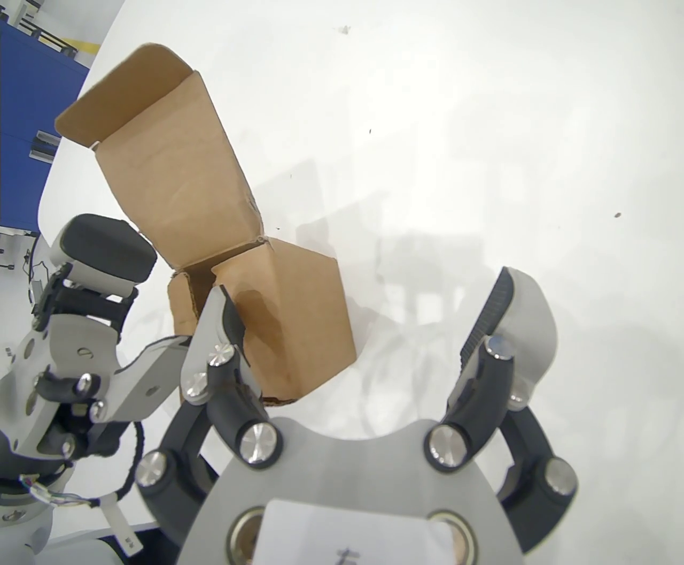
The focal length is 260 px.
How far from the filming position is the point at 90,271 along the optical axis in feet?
0.47

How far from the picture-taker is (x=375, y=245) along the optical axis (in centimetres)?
19.0

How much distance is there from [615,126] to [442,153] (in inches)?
4.00

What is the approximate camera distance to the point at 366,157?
0.652ft

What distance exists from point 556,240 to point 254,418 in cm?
18.1

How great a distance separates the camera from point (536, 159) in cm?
16.0

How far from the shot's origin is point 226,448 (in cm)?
22.1

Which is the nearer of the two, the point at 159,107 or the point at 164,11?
the point at 159,107

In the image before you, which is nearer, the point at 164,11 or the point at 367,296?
the point at 367,296

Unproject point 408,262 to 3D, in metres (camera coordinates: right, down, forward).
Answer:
(0.039, -0.003, 0.181)

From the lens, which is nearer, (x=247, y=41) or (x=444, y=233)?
(x=444, y=233)

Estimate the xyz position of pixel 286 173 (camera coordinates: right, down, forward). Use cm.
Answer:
(-5.9, -8.2, 22.3)

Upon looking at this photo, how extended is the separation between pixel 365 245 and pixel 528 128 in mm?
129

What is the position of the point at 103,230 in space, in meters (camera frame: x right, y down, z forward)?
(-0.165, -0.023, 0.153)

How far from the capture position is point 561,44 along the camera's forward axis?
0.16m

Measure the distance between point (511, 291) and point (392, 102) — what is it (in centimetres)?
17.4

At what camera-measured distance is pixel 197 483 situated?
0.06 meters

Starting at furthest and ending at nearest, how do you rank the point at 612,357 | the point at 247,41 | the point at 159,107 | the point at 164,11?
the point at 164,11, the point at 247,41, the point at 612,357, the point at 159,107

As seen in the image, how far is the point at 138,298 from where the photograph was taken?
279mm

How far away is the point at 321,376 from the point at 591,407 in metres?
0.15

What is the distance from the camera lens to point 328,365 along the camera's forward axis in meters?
0.15

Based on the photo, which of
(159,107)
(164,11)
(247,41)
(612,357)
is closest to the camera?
(159,107)

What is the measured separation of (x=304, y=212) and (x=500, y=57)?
177mm
